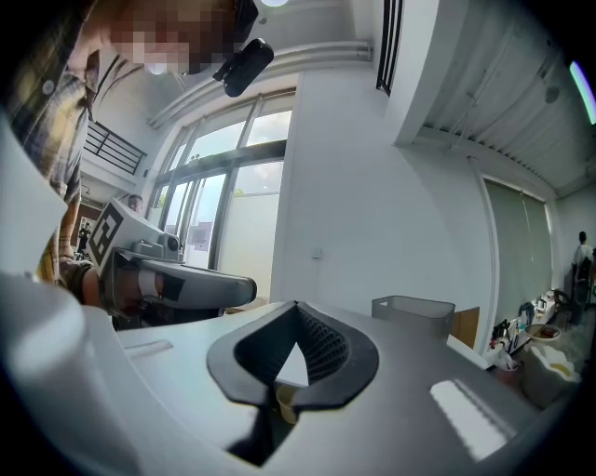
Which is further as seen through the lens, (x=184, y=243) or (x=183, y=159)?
(x=183, y=159)

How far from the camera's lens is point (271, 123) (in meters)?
2.04

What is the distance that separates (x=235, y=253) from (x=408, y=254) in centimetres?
185.4

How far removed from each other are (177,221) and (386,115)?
3419 mm

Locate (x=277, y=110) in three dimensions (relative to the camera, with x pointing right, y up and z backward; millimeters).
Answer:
(-404, 2280, -2104)

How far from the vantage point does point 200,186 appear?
6.891ft

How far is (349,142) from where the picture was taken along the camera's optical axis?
1289mm

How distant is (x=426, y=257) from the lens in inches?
36.89

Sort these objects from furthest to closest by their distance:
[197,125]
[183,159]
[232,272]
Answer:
[197,125], [183,159], [232,272]

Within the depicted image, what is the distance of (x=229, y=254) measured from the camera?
1.72 meters

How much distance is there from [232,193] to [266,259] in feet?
3.67

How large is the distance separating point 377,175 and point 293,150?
2.953 feet

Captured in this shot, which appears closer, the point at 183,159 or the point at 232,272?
the point at 232,272

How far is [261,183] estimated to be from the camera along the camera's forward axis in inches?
71.18

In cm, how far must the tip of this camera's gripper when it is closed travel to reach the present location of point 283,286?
111.4

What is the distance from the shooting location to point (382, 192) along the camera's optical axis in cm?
112.5

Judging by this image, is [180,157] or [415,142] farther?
[180,157]

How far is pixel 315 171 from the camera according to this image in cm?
129.7

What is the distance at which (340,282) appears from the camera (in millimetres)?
1058

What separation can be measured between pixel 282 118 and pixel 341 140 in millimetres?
1400

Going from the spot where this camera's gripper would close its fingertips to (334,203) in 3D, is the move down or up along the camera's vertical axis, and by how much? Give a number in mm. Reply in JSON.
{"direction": "up", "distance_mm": 317}

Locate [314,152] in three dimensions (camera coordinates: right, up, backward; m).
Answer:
(0.149, 0.834, -1.343)

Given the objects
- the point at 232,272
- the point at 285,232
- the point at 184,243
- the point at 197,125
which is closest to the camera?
the point at 285,232

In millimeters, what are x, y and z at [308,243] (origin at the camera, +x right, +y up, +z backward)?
(74, -82, -1173)

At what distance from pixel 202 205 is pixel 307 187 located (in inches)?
70.14

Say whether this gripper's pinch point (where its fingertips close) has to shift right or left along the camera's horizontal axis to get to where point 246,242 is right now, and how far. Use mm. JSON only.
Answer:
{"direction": "left", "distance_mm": 655}

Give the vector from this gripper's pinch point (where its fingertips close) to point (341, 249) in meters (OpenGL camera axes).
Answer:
(0.341, -0.079, -1.002)
